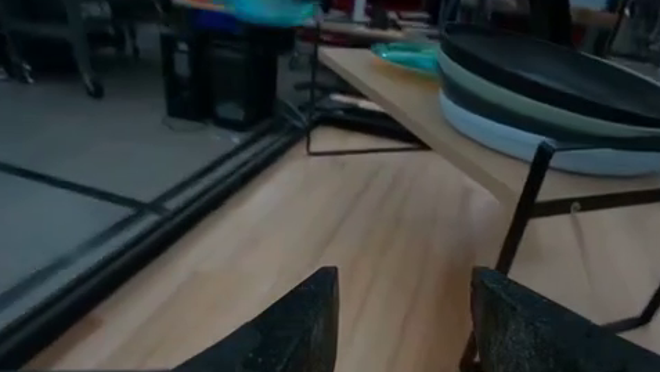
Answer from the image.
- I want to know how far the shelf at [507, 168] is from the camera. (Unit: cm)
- 27.8 cm.
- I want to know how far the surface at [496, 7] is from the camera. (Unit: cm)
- 227.2 cm.
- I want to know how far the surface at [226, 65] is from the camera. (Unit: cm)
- 278.5 cm.
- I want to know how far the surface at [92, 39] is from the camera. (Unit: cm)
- 350.9 cm.
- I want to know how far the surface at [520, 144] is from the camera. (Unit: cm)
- 28.6 cm.
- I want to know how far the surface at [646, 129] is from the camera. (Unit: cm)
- 26.0 cm.
